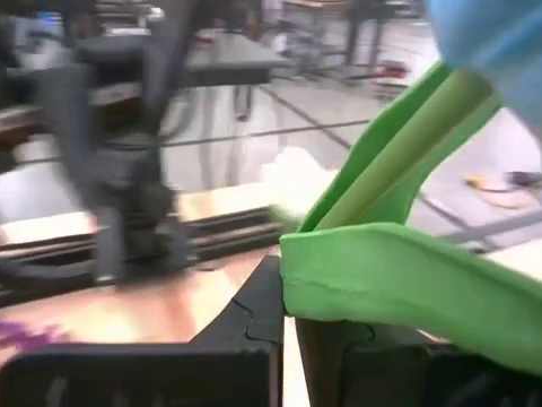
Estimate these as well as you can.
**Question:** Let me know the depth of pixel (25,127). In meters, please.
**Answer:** The depth of pixel (25,127) is 0.193m.

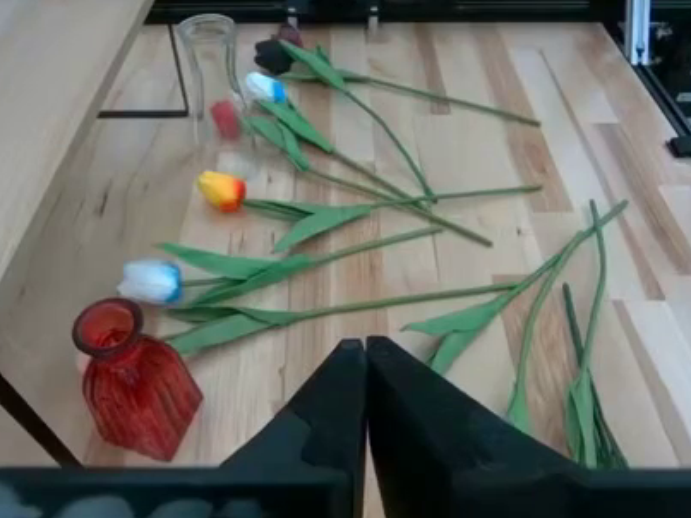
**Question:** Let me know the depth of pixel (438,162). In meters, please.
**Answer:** The depth of pixel (438,162) is 0.557m.

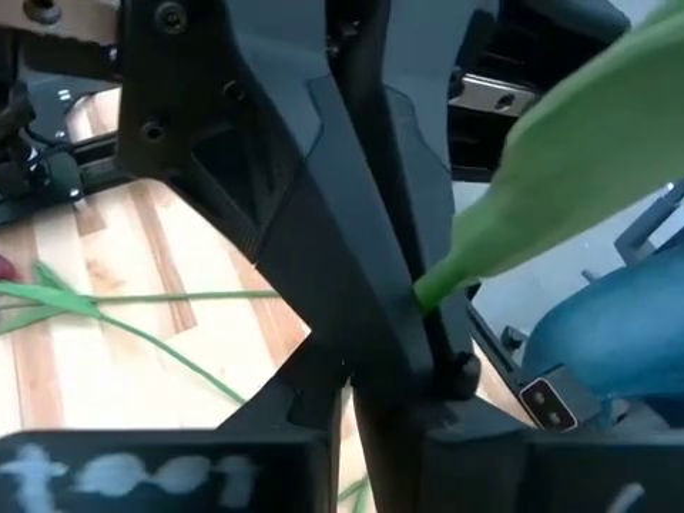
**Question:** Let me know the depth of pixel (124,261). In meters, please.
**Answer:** The depth of pixel (124,261) is 0.463m.

